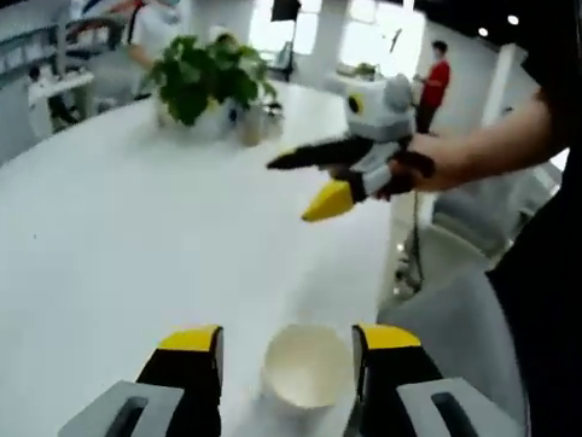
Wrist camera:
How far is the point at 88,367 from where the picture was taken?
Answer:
The point at 88,367 sits about 194 mm away.
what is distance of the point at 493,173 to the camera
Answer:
The point at 493,173 sits about 253 mm away.
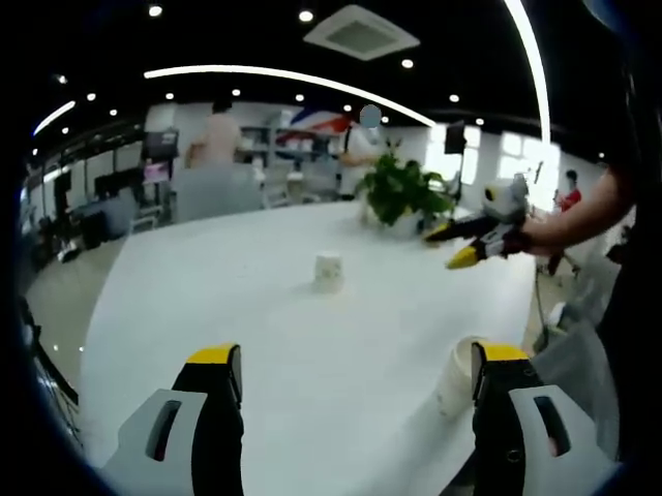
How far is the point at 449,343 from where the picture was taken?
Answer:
The point at 449,343 sits about 345 mm away.
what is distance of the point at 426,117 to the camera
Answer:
The point at 426,117 sits about 4771 mm away.
